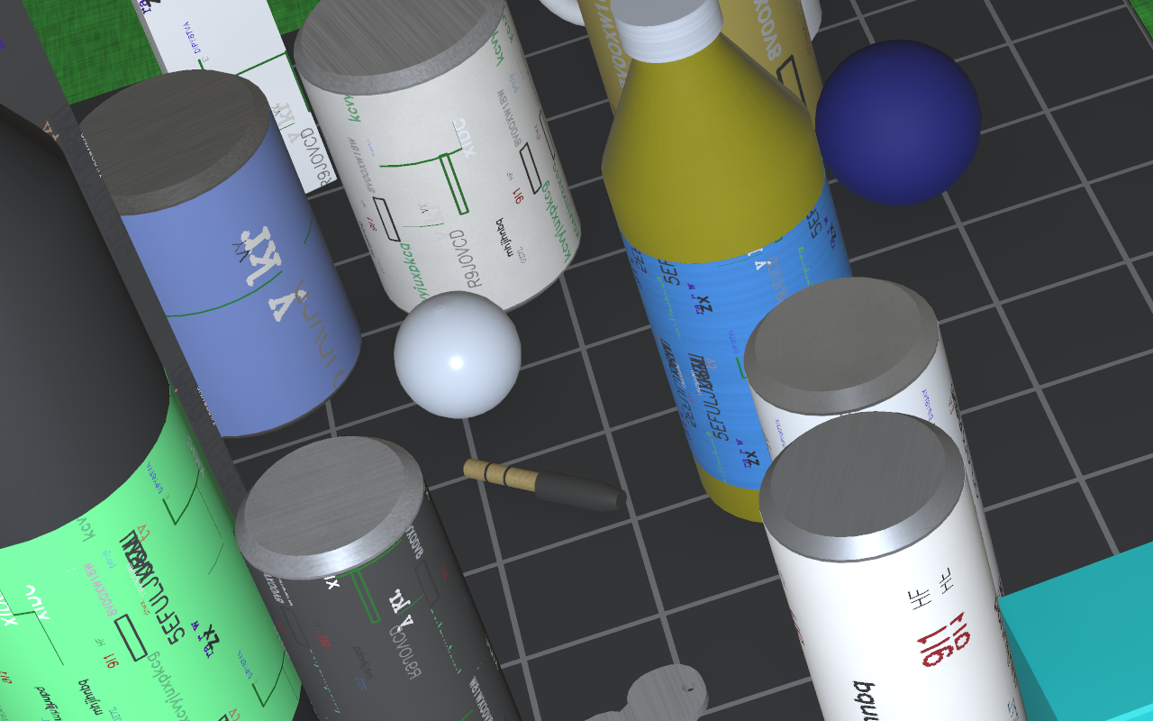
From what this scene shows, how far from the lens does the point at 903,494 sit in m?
0.773

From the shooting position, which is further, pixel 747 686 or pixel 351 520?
pixel 747 686

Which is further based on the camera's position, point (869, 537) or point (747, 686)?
point (747, 686)

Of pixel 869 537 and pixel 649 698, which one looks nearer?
pixel 869 537

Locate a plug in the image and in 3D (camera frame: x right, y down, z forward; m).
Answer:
(551,485), at (-0.008, 0.040, 0.998)

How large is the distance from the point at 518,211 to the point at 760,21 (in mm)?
105

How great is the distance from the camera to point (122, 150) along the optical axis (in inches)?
40.22

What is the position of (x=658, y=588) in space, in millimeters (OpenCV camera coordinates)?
(25, 71, 964)

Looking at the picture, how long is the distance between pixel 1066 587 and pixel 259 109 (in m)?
0.331

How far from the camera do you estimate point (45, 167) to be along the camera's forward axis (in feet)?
2.590

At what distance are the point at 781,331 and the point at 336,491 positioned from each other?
0.416 feet

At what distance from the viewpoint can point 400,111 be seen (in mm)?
1020

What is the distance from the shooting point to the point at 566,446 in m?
1.024

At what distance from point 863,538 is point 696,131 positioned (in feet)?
0.539

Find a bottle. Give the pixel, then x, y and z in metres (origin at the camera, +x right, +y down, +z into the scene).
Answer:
(714, 220), at (0.040, -0.040, 0.890)

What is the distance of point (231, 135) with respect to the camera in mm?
1011

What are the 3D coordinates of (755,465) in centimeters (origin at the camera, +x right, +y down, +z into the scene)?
(5.5, 3.2, 95.5)

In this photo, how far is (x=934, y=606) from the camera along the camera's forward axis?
781 mm

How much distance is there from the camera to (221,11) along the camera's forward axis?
1.111m
